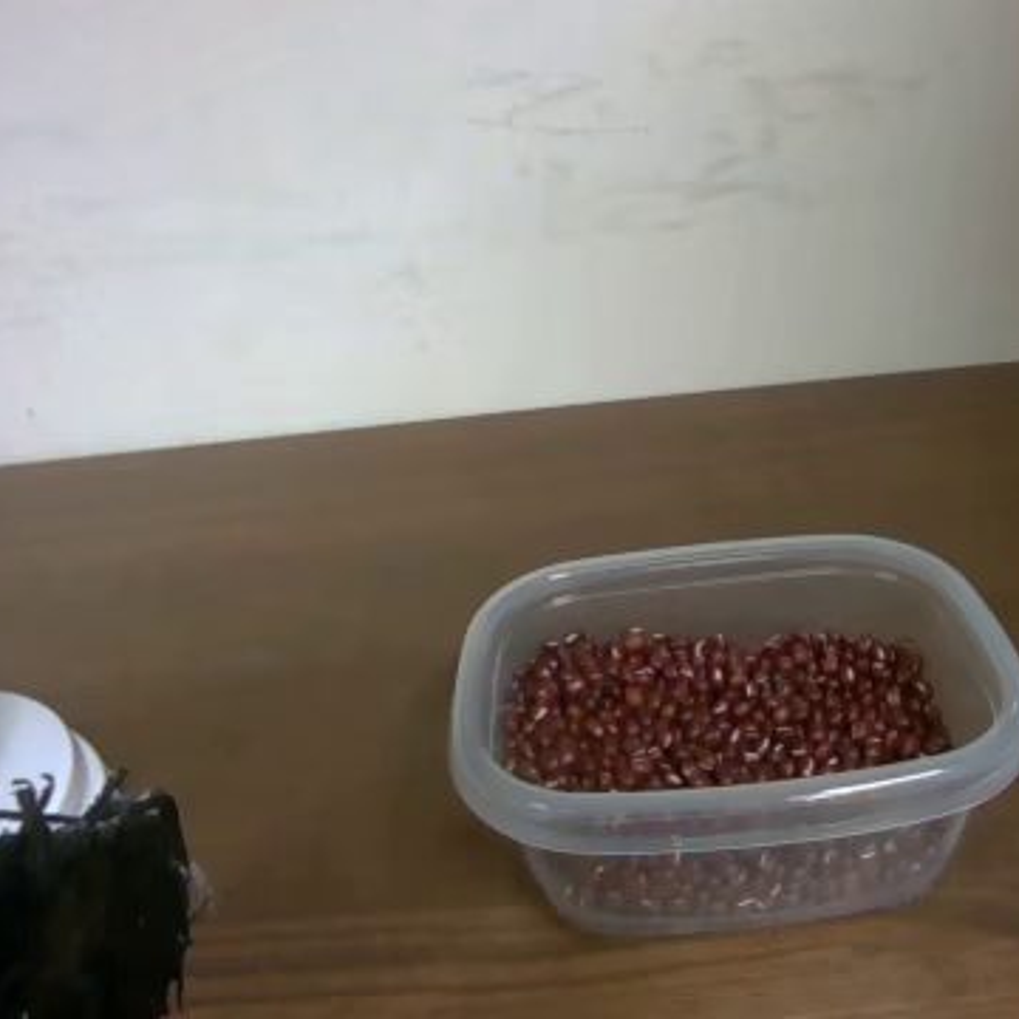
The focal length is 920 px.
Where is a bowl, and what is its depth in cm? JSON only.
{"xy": [677, 861], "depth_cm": 24.0}
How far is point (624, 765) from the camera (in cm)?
26.7
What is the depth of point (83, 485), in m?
0.58
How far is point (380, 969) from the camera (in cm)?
27.1
